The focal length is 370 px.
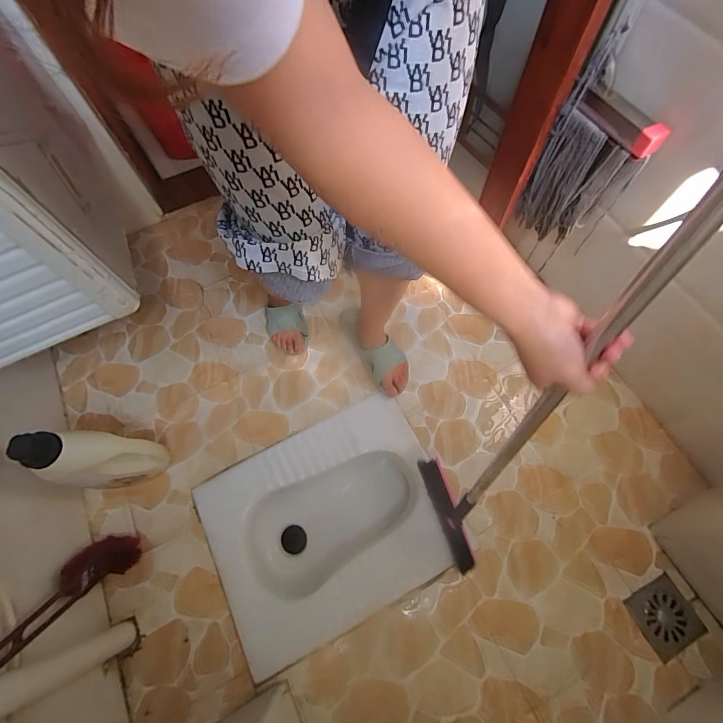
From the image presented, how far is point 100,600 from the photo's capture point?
2.471 ft

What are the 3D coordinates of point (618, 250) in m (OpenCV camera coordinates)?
(0.544, -0.236, 0.777)

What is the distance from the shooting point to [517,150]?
71.9 cm

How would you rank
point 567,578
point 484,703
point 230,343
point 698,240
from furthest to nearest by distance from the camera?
1. point 230,343
2. point 567,578
3. point 484,703
4. point 698,240

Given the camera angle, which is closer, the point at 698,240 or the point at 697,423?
the point at 698,240

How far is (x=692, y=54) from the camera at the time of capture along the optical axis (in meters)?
0.540

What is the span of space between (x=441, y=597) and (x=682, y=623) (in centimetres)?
48.1

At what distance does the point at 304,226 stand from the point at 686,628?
1041 mm

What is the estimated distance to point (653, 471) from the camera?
2.755 ft

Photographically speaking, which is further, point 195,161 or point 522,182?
point 195,161

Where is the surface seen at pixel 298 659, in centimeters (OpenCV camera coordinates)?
(-12.3, 58.0, 71.4)

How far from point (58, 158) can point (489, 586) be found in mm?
1071

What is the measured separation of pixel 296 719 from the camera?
67.9 centimetres

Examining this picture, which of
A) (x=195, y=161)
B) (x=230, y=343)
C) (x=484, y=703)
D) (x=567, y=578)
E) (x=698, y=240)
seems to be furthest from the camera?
(x=195, y=161)

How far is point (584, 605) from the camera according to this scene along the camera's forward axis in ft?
2.470

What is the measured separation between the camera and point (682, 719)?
28.28 inches

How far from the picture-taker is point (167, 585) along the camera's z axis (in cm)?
75.6

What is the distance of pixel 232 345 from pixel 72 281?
0.463 metres

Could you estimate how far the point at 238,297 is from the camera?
1.022m

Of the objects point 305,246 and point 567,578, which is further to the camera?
point 567,578

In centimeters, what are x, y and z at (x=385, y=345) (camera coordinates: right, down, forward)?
(6.1, -4.1, 92.3)

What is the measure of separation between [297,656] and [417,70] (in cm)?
96.1

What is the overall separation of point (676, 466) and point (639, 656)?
402mm
